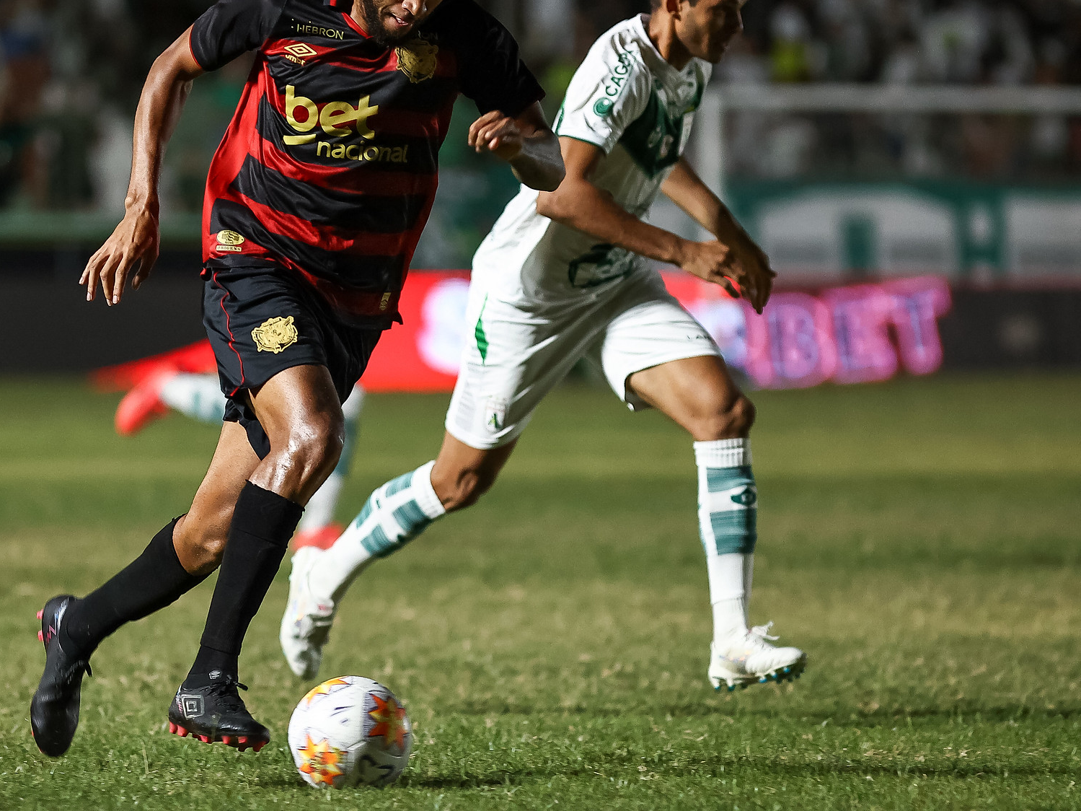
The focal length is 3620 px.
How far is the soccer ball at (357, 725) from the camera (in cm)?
839.1
